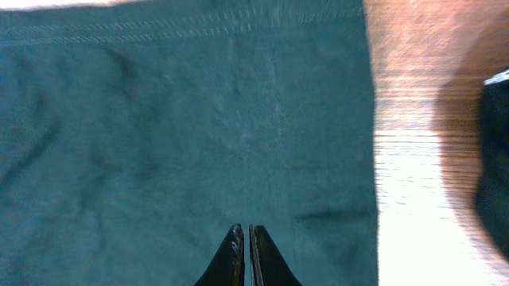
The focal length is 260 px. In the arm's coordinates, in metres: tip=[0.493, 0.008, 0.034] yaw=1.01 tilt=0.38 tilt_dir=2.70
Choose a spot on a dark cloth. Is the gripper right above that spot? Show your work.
Dark cloth: at (491, 197)
Where the gripper would land: (256, 205)
Offset right in the image ≈ 0.109 m
Offset up in the image ≈ 0.008 m
Image right, in the arm's axes = (cos(yaw), sin(yaw)) = (cos(1.01), sin(1.01)) = (0.532, 0.847)
Image up, in the arm's axes = (-sin(yaw), cos(yaw)) = (-0.847, 0.532)
Move = offset right · image right + offset up · image up = 0.109 · (0.532, 0.847) + 0.008 · (-0.847, 0.532) = (0.051, 0.097) m
Goal = tip + move = (0.493, 0.008) + (0.051, 0.097) = (0.544, 0.105) m
Distance to move = √(0.051² + 0.097²) = 0.110 m
Lined up (within 0.02 m)? 0.110 ≥ 0.02, so no
